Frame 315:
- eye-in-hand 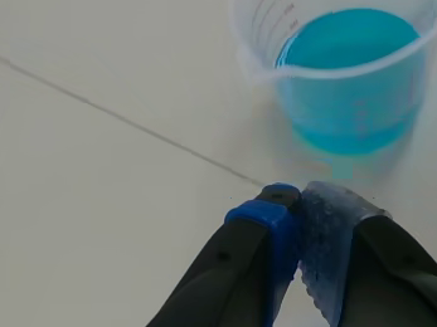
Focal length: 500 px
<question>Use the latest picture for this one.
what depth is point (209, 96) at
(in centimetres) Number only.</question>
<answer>30.5</answer>
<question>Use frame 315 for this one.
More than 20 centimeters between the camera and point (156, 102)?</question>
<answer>yes</answer>
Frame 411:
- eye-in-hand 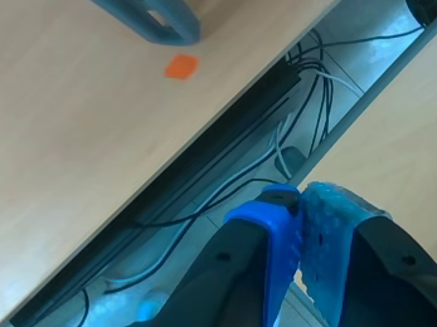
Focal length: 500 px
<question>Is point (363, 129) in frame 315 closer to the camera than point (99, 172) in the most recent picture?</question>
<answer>yes</answer>
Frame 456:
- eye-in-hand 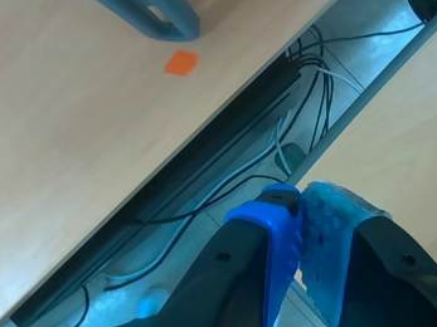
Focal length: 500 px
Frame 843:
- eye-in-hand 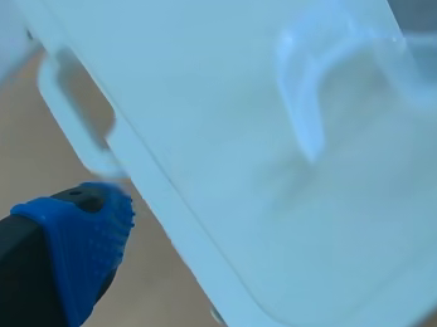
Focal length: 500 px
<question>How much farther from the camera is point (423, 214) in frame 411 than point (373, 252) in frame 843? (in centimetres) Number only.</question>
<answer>13.1</answer>
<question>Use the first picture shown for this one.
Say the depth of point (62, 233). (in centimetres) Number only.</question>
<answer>29.9</answer>
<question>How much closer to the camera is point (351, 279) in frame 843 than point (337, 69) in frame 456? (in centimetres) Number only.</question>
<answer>77.4</answer>
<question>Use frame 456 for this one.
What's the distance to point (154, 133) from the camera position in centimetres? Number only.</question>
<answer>42.0</answer>
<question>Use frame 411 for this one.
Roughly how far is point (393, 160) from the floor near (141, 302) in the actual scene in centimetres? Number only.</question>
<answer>90.6</answer>
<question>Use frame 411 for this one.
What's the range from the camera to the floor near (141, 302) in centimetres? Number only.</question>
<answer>116.0</answer>
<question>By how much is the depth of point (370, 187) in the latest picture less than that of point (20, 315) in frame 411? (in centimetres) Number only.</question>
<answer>36.0</answer>
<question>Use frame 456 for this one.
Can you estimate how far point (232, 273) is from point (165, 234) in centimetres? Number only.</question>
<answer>108.1</answer>
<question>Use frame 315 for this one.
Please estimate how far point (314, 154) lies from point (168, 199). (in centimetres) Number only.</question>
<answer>8.6</answer>
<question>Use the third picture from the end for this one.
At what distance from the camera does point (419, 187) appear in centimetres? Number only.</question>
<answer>37.4</answer>
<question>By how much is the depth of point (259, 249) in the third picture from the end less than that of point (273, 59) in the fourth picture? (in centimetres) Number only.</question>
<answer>21.5</answer>
